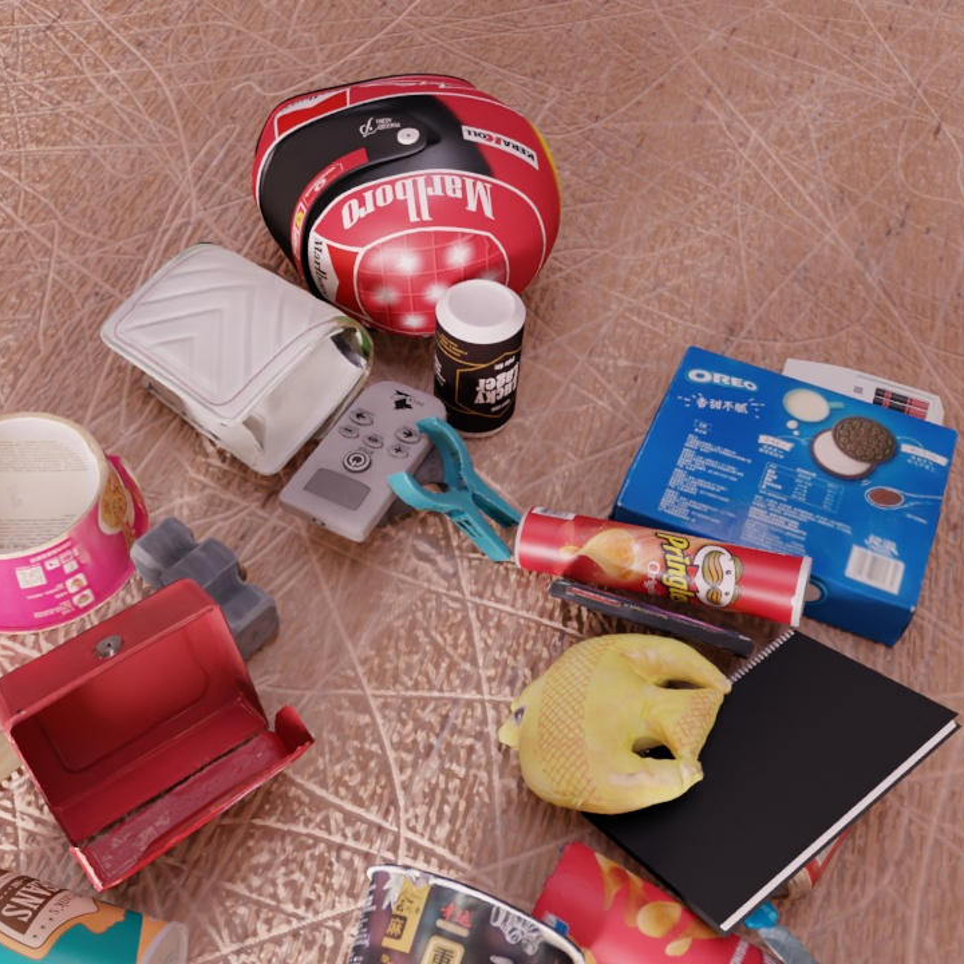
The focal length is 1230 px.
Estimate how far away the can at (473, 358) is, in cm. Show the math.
Edges: (481, 279), (475, 437)
Physical size: about 13.1 cm
Apparent size = sqrt((481 - 475)^2 + (437 - 279)^2) = 158 px
Depth = focal length * physical size / apparent size = 1230 * 13.1 / 158 = 102.0 cm
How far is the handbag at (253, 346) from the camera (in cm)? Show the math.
Edges: (152, 277), (336, 420)
Physical size: about 19.2 cm
Apparent size = sqrt((336 - 152)^2 + (420 - 277)^2) = 233 px
Depth = focal length * physical size / apparent size = 1230 * 19.2 / 233 = 101.4 cm
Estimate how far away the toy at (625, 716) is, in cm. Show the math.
Edges: (502, 724), (714, 724)
Physical size: about 14.5 cm
Apparent size = 714 - 502 = 212 px
Depth = focal length * physical size / apparent size = 1230 * 14.5 / 212 = 84.1 cm
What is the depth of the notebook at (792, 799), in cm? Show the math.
Edges: (655, 881), (884, 674)
Physical size: about 20.2 cm
Apparent size = sqrt((884 - 655)^2 + (881 - 674)^2) = 309 px
Depth = focal length * physical size / apparent size = 1230 * 20.2 / 309 = 80.4 cm
